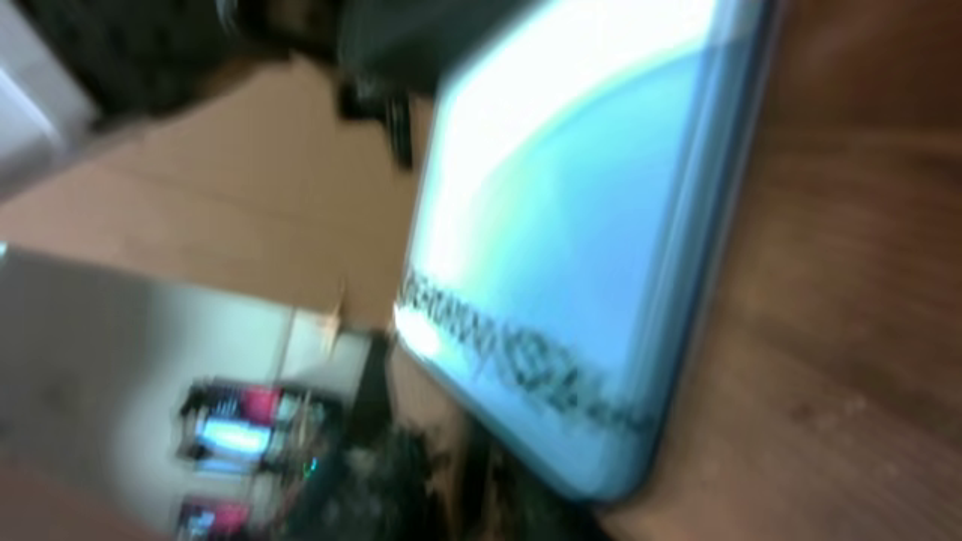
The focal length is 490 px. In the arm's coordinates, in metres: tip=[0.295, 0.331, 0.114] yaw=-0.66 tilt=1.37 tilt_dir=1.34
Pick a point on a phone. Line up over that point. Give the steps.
Phone: at (598, 105)
Going straight down, the gripper lands at: (880, 512)
Error right in the image ≈ 0.060 m, after correcting for the viewing angle (in raw pixels, the point is left of the landing spot)
Error up in the image ≈ 0.025 m
Image right, in the arm's axes = (cos(yaw), sin(yaw)) = (cos(-0.66), sin(-0.66)) = (0.790, -0.613)
Image up, in the arm's axes = (-sin(yaw), cos(yaw)) = (0.613, 0.790)
Move = error right × image right + error up × image up = 0.060 × (0.790, -0.613) + 0.025 × (0.613, 0.790) = (0.063, -0.017) m
Goal = tip + move = (0.295, 0.331) + (0.063, -0.017) = (0.358, 0.314) m
Distance to move = √(0.063² + (-0.017)²) = 0.065 m
Lined up before the move (within 0.02 m)? 0.065 ≥ 0.02, so no
